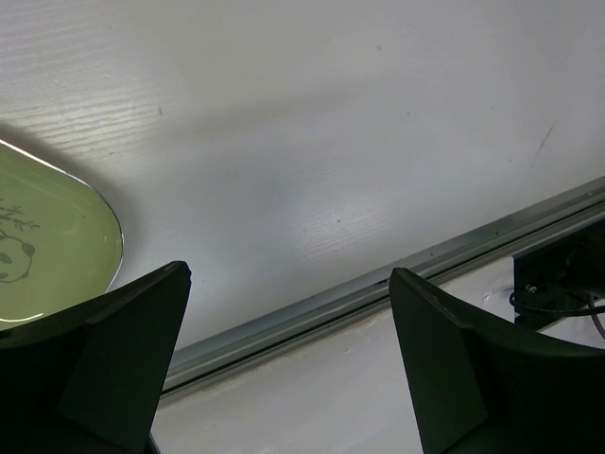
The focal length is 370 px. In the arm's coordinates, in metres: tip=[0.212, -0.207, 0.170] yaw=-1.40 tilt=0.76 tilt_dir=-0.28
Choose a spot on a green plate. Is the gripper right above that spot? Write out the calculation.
Green plate: pixel (60, 229)
Going straight down, the gripper lands at: (219, 212)
Error right in the image ≈ -0.111 m
Error up in the image ≈ -0.006 m
Image right, in the arm's axes = (cos(yaw), sin(yaw)) = (cos(-1.40), sin(-1.40)) = (0.170, -0.985)
Image up, in the arm's axes = (-sin(yaw), cos(yaw)) = (0.985, 0.170)
Move = error right * image right + error up * image up = -0.111 * (0.170, -0.985) + (-0.006) * (0.985, 0.170) = (-0.025, 0.108) m
New position = tip + move = (0.212, -0.207) + (-0.025, 0.108) = (0.187, -0.099) m
Distance to move = sqrt((-0.025)^2 + 0.108^2) = 0.111 m
Lined up (within 0.02 m)? 0.111 >= 0.02, so no
